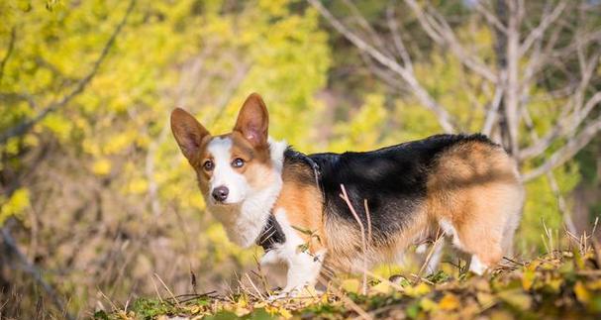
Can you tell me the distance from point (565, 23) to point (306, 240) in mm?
5695

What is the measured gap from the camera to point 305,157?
3.99 meters

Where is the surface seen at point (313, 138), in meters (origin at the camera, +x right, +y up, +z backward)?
(0.29, 0.50, -14.88)

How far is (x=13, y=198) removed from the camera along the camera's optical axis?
8469 millimetres

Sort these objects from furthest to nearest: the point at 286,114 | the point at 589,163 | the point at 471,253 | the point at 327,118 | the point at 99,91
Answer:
the point at 327,118
the point at 589,163
the point at 286,114
the point at 99,91
the point at 471,253

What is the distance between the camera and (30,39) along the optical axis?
304 inches

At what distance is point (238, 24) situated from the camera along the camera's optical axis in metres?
13.2

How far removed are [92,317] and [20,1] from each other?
8.55 ft

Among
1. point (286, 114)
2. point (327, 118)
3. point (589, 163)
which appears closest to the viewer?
point (286, 114)

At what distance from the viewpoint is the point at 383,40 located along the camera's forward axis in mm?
9578

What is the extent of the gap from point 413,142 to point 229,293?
141 centimetres

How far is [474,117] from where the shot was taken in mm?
12516

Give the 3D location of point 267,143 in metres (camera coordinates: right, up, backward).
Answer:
(-0.20, 0.10, -3.92)

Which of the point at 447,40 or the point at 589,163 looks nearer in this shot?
the point at 447,40

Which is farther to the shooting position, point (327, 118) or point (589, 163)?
point (327, 118)

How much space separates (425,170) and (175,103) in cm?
906

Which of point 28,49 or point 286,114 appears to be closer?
point 28,49

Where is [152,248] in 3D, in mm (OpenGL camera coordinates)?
(-2388, -1426, -10516)

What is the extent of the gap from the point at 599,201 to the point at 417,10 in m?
13.6

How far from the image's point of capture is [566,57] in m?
9.01

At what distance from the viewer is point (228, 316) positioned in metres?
2.30

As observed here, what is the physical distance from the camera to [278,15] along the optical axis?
13.3 m

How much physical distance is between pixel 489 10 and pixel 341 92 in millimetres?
25545
